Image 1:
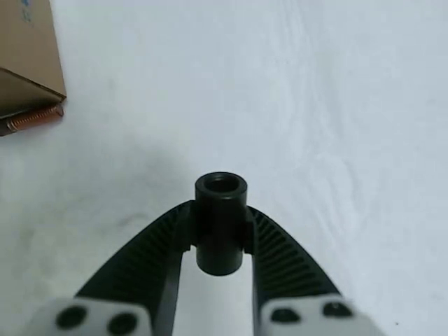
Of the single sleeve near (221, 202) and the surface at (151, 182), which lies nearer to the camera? the single sleeve near (221, 202)
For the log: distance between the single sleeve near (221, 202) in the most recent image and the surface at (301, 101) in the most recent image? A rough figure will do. 94 mm
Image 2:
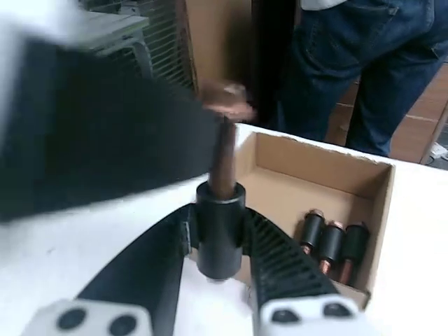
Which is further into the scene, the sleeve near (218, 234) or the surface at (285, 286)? the sleeve near (218, 234)
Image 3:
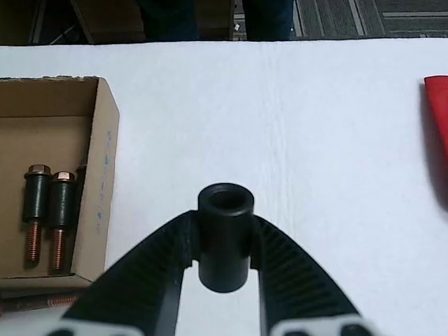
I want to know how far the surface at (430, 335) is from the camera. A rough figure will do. 254 mm
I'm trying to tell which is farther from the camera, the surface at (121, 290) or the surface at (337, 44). the surface at (337, 44)
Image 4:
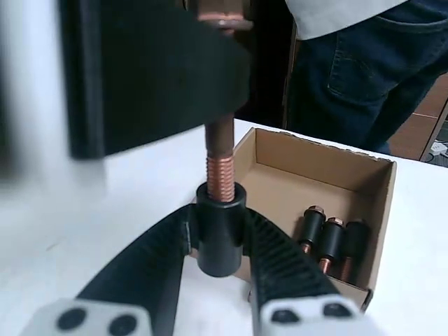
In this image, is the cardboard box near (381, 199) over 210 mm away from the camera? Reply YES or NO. YES
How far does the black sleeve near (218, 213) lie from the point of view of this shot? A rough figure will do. 123 mm
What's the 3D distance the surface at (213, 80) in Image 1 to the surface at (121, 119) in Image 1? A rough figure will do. 61 mm
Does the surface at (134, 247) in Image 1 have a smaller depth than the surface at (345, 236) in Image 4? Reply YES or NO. YES
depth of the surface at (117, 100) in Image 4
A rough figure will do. 57 mm
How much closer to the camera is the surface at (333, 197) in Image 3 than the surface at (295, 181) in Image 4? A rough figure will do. 77 mm
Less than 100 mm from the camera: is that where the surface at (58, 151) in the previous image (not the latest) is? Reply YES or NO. NO
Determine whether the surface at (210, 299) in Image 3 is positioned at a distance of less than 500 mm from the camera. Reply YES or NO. YES
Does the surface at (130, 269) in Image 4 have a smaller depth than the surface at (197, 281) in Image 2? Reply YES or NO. YES
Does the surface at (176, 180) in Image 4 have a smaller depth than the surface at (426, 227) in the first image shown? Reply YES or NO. NO
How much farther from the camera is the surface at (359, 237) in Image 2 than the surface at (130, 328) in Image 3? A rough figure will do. 216 mm
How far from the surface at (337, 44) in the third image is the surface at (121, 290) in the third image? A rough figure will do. 354 mm
